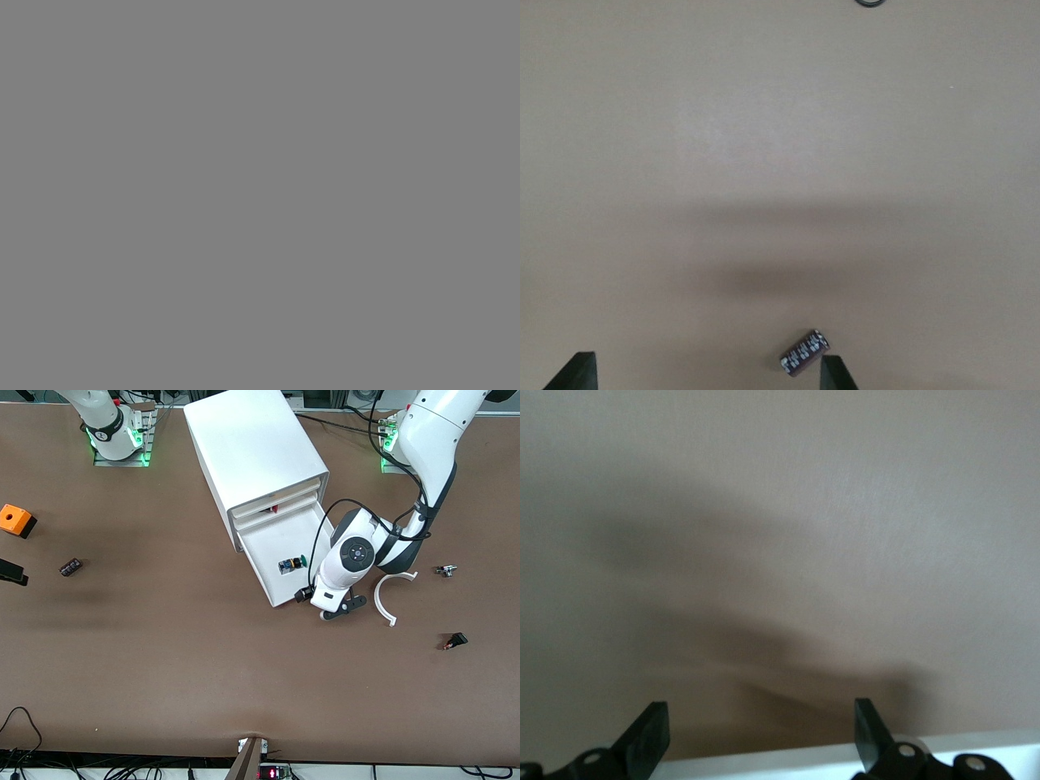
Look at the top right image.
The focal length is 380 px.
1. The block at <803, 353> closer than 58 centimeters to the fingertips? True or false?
True
